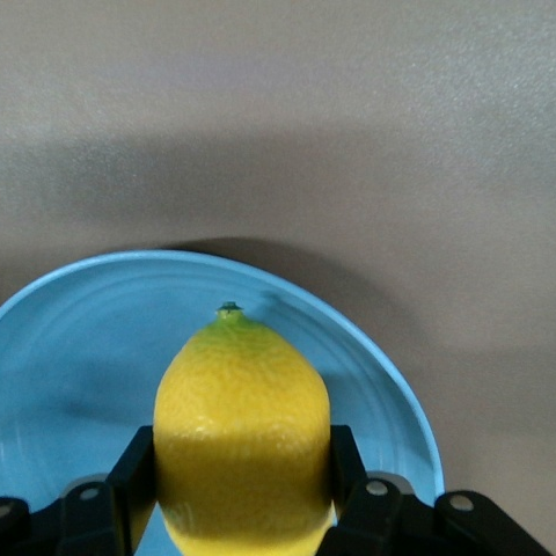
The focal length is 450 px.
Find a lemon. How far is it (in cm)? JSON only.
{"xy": [242, 422], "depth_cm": 12.5}
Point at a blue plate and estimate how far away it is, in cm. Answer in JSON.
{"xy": [61, 371], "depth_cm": 19.6}
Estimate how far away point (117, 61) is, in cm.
15.8
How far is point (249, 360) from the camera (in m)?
0.136
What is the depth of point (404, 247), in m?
0.162
